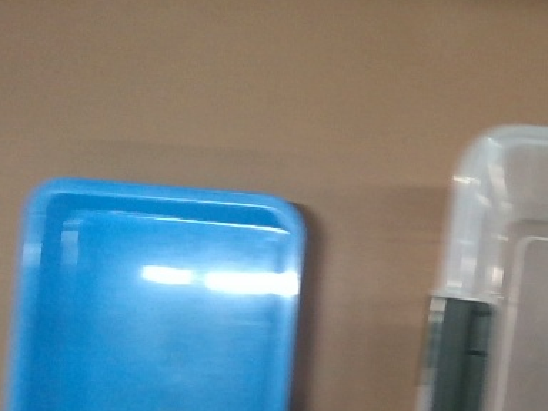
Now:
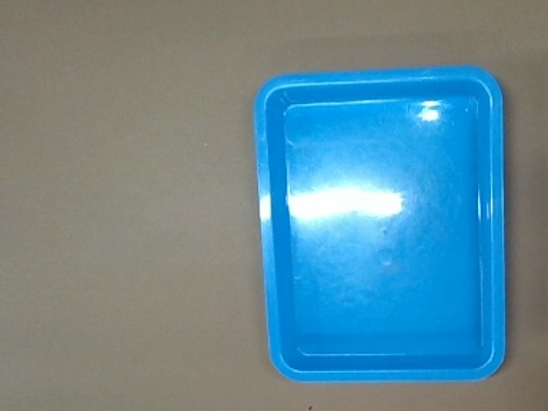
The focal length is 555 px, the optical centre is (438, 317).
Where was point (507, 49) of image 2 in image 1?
[329, 180]
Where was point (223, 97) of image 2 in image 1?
[11, 192]
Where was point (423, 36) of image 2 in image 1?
[237, 154]
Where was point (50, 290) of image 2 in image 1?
out of view
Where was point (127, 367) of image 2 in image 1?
out of view
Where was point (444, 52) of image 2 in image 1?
[258, 174]
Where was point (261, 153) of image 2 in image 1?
[27, 262]
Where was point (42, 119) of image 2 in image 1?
out of view
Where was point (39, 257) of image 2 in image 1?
out of view
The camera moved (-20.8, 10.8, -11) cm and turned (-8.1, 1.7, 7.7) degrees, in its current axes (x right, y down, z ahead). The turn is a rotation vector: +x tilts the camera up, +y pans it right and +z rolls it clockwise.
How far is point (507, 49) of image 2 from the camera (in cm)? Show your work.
Match in image 1: (329, 180)
Lens distortion: small
Without the rotation = (329, 180) rotated by (8.1, -1.7, -7.7) degrees = (283, 110)
Parallax in x = 283 - 507 = -224 px
Pixels from centre = 283 - 438 = -155 px
Depth = (focal length × move right - pixels from centre × move ahead) / parallax = (555 × (-20.8) - (-155) × (-11)) / (-224) = (-11544 - 1705) / (-224) = -13249 / (-224) = 59.1 cm
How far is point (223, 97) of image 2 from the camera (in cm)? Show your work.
Match in image 1: (11, 192)
Lens distortion: small
Without the rotation = (11, 192) rotated by (8.1, -1.7, -7.7) degrees = (-51, 167)
Parallax in x = -51 - 223 = -274 px
Pixels from centre = -51 - 438 = -489 px
Depth = (focal length × move right - pixels from centre × move ahead) / parallax = (555 × (-20.8) - (-489) × (-11)) / (-274) = (-11544 - 5379) / (-274) = -16923 / (-274) = 61.8 cm
